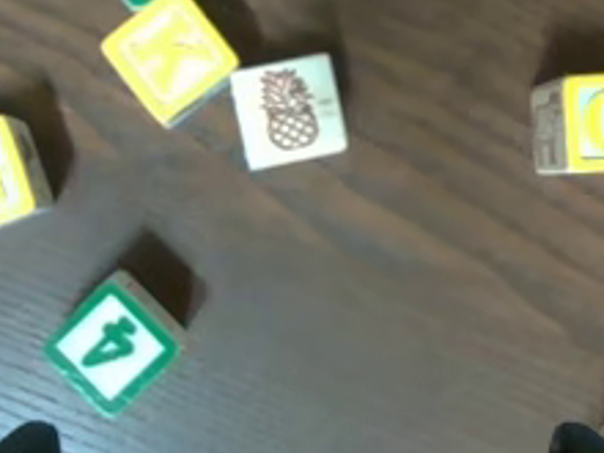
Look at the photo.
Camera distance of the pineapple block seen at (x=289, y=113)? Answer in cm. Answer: 26.4
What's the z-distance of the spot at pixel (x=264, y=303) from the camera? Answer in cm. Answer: 29.7
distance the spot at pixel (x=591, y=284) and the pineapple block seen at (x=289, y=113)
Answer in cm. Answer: 12.2
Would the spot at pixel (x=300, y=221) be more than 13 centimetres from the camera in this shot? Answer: Yep.
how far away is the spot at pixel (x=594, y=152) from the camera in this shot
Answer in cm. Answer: 27.4
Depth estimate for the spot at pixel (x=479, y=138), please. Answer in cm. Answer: 30.1
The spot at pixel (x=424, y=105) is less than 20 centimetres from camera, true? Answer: Nope.
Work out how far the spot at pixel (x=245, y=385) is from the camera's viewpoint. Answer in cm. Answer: 29.7
